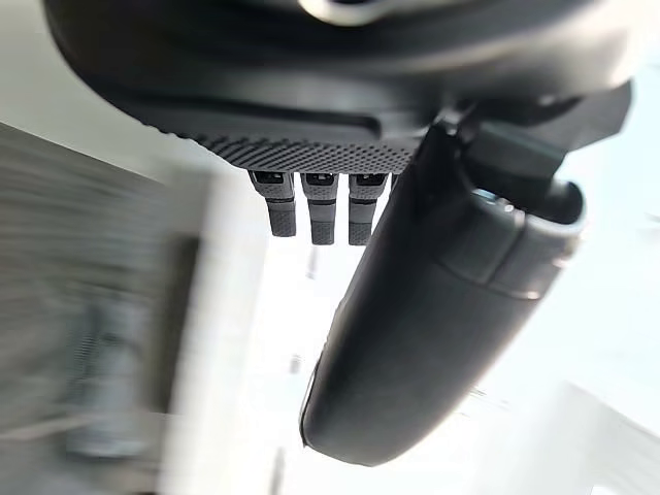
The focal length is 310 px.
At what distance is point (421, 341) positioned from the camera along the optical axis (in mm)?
62

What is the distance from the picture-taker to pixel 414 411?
74mm

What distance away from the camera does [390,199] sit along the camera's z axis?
63 millimetres

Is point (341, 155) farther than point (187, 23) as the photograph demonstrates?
Yes

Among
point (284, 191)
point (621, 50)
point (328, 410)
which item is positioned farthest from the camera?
point (284, 191)

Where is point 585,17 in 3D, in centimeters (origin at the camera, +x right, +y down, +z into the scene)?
(2.9, -3.0, 3.7)

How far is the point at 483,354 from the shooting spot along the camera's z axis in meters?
0.062

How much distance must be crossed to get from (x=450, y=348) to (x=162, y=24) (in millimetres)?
70

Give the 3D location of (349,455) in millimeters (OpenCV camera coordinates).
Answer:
(1, 56, 89)

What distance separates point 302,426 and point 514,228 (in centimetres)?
8.5

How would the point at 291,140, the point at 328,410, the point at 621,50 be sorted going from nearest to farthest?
the point at 621,50 < the point at 291,140 < the point at 328,410

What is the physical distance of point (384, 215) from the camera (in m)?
0.064

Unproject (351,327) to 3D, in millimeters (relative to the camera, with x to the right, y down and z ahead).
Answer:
(1, 15, 70)

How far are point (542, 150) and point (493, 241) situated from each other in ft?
0.054

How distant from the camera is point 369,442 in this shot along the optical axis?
0.084 meters

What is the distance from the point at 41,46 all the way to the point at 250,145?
0.505 metres

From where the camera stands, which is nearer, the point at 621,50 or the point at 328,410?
the point at 621,50

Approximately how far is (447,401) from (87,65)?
91 millimetres

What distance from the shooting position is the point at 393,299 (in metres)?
0.061

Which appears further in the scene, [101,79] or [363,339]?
[363,339]

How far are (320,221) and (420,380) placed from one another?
0.115 metres

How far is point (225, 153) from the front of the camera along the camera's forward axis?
75 mm

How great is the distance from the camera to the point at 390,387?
0.231 feet
